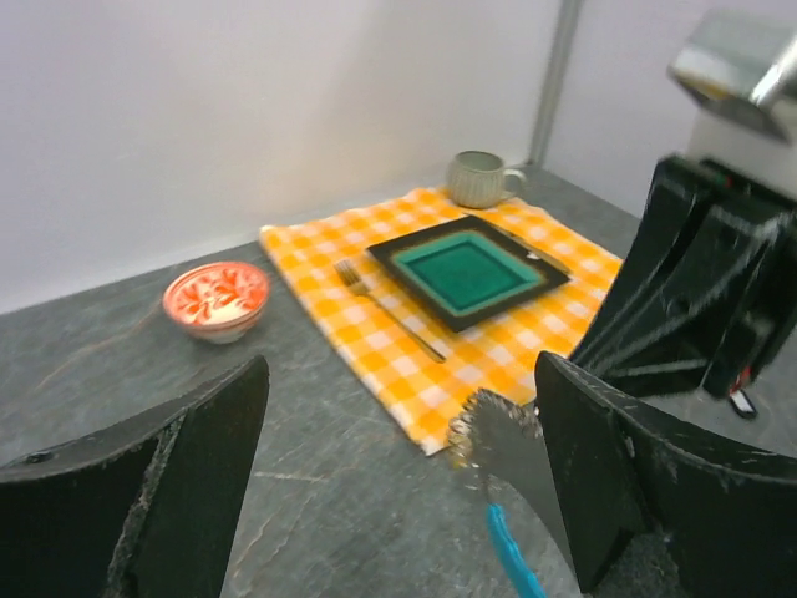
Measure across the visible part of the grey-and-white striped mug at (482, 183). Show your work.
Physical span ≈ 11.3 cm
Edge pixels: (451, 162), (505, 198)
Apparent span = √((505 - 451)² + (198 - 162)²) = 65 px
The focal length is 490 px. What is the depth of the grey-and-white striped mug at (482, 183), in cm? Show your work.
Depth = focal length · physical span / apparent span = 490 · 11.3 / 65 = 85.2 cm
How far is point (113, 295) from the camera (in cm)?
62.8
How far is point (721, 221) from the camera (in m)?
0.184
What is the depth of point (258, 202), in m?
0.740
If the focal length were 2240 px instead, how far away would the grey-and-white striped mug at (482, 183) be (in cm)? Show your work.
Depth = focal length · physical span / apparent span = 2240 · 11.3 / 65 = 389.4 cm
